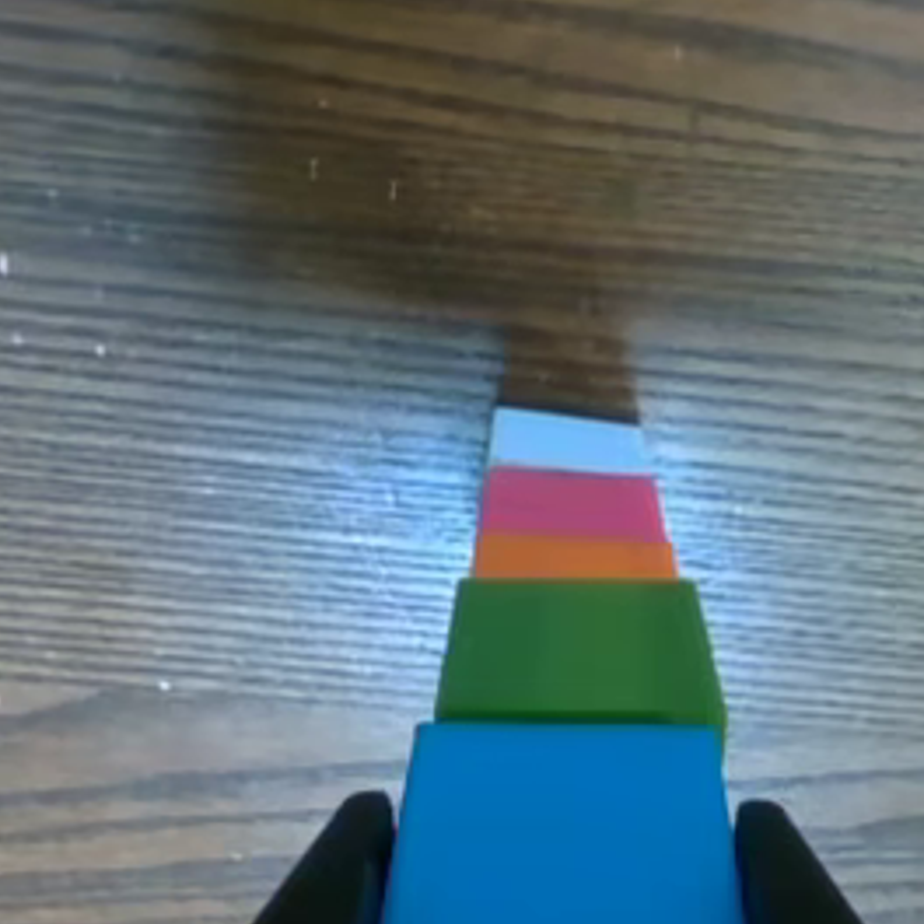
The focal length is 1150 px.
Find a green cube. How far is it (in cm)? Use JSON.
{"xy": [579, 652], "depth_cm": 11.0}
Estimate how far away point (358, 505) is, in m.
0.204
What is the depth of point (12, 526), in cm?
20.4
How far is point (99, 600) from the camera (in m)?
0.210
